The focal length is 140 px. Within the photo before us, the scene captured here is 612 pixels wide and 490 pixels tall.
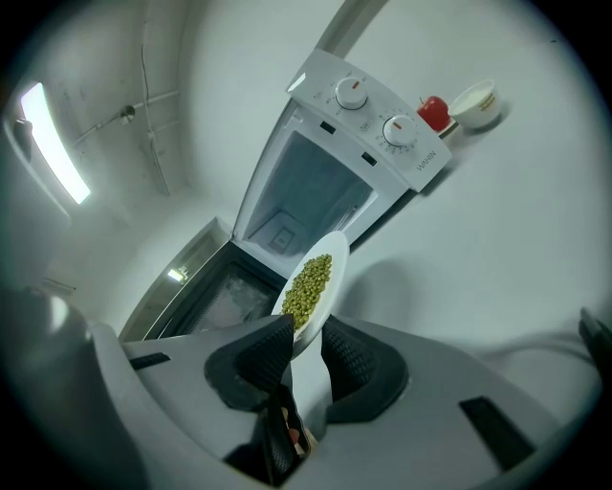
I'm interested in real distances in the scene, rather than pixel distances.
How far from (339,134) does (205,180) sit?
97.28 inches

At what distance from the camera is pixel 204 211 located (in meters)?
2.095

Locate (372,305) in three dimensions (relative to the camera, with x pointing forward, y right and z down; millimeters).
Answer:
(162, 83, 78)

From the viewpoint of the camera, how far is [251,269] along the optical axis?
340 millimetres

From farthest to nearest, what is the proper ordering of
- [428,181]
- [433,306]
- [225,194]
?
1. [225,194]
2. [428,181]
3. [433,306]

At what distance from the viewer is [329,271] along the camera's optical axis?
0.429 feet

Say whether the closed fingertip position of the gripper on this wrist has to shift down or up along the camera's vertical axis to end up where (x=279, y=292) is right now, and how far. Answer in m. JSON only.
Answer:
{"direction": "down", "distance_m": 0.070}

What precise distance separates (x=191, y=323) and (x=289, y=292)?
0.229m

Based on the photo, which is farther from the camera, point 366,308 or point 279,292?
point 279,292

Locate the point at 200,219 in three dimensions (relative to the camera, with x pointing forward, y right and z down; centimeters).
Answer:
(201.7, -169.6, -37.7)

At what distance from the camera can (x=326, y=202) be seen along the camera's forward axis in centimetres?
51.6

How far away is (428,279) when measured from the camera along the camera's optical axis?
11.3 centimetres

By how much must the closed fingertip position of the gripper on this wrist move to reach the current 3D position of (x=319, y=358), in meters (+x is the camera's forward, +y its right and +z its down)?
(0.071, 0.028, 0.115)

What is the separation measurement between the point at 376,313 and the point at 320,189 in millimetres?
436

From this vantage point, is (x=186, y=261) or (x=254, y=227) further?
(x=186, y=261)

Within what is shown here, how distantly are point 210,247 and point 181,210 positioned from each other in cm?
145.7

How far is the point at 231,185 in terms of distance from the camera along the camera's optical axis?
1.750m

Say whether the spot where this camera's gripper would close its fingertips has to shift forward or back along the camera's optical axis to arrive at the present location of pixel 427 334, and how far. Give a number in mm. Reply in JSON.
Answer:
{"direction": "back", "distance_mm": 23}

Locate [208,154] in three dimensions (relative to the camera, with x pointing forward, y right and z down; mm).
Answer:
(1484, -1243, -1138)

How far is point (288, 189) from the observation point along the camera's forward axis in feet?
1.676

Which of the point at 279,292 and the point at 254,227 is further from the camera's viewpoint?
the point at 254,227

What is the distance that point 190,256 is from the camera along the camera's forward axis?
9.373 ft

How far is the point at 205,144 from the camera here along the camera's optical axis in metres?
1.390

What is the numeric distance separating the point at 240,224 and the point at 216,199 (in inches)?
91.33

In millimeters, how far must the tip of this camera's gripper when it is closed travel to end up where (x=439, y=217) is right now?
191

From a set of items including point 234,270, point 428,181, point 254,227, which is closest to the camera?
point 428,181

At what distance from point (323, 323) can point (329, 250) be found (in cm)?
7.3
